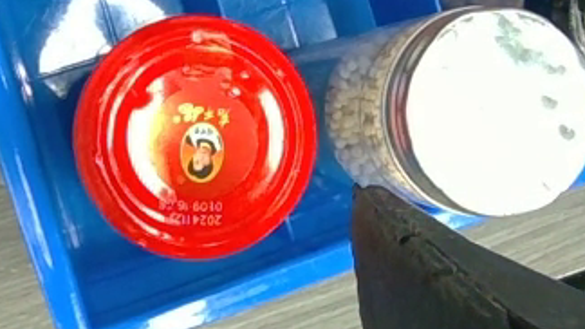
To grasp the red-capped jar located at (197, 122), the gripper must open about 0.064 m.
Going straight from the white-lidded jar located at (452, 94) to the red-capped jar located at (197, 122) covers 0.067 m.
